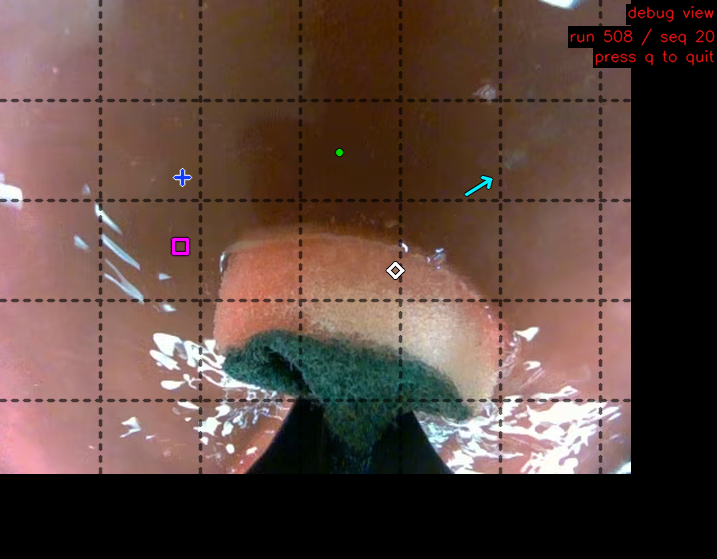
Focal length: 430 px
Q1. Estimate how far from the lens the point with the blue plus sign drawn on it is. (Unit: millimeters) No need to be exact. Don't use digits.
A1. Seventy-two millimetres.

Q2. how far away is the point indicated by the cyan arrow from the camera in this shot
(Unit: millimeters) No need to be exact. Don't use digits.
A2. Sixty-four millimetres.

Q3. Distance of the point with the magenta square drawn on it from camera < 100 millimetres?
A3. Yep.

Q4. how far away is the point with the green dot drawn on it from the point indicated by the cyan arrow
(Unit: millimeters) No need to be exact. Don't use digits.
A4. Twenty-four millimetres.

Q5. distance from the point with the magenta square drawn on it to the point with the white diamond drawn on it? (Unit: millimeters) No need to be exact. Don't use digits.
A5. Thirty-eight millimetres.

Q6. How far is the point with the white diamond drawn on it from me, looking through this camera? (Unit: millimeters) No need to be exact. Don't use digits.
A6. Seventy-one millimetres.

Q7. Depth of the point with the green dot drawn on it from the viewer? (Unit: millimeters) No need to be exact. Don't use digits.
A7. Sixty-six millimetres.

